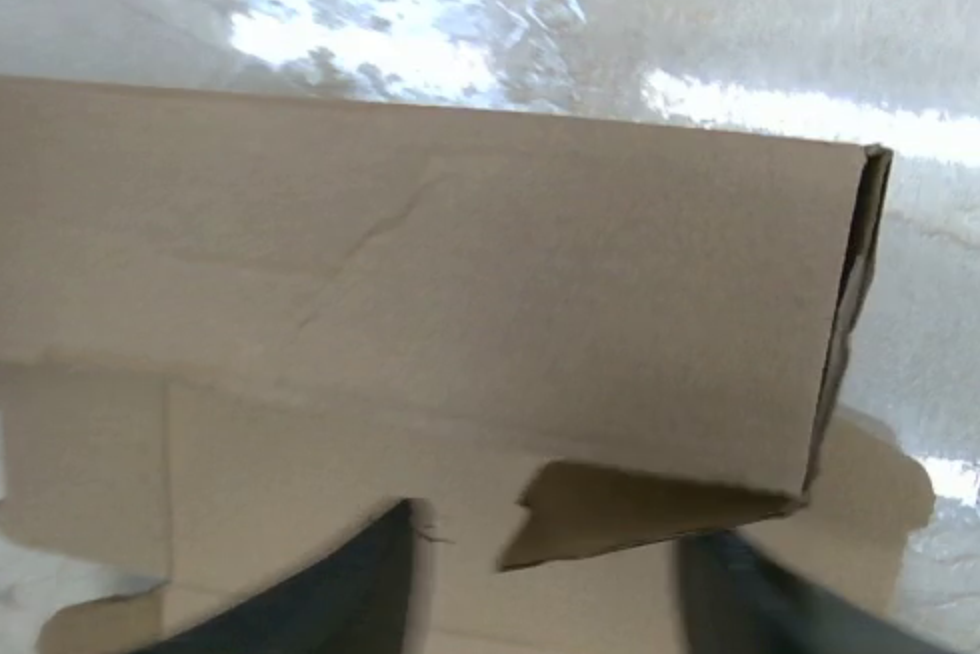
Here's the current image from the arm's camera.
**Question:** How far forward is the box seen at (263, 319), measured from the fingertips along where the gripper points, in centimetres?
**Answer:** 0.8 cm

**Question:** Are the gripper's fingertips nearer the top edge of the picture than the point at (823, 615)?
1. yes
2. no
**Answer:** 1

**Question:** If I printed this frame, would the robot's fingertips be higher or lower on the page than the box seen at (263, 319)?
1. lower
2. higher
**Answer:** 1

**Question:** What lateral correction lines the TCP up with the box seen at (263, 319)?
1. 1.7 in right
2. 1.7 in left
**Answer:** 2

